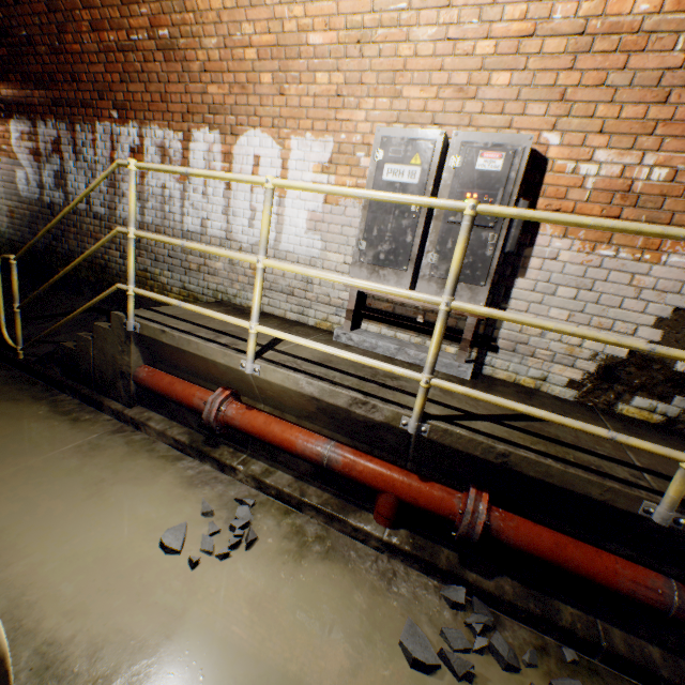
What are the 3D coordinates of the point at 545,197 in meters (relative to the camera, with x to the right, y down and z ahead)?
(1.64, -1.17, 2.76)

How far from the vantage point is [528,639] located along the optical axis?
1.92 m

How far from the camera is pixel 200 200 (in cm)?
414

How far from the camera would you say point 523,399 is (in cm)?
275

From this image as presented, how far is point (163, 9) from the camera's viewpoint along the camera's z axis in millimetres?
3438

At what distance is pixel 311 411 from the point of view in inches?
100

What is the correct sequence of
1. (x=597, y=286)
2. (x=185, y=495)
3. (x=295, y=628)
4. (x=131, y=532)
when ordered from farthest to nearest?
(x=597, y=286) → (x=185, y=495) → (x=131, y=532) → (x=295, y=628)

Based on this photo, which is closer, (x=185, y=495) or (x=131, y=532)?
(x=131, y=532)

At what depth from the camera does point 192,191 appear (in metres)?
4.16

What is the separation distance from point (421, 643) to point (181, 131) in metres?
5.15

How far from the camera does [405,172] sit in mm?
2875

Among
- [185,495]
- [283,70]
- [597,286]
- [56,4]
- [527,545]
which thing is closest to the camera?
[527,545]

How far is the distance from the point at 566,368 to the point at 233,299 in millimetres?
3597

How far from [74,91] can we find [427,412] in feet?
19.6

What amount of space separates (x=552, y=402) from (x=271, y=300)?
3.00 m

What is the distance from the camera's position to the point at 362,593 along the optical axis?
2004mm

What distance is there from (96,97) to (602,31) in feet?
17.7

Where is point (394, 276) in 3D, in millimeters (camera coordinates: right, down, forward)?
(467, -593, 3084)

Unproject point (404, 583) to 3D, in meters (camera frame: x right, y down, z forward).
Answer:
(0.38, 1.49, 2.11)

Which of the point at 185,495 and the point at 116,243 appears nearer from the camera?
the point at 185,495

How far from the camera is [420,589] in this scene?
210 cm

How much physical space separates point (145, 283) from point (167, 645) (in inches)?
172

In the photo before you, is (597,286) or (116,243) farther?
(116,243)
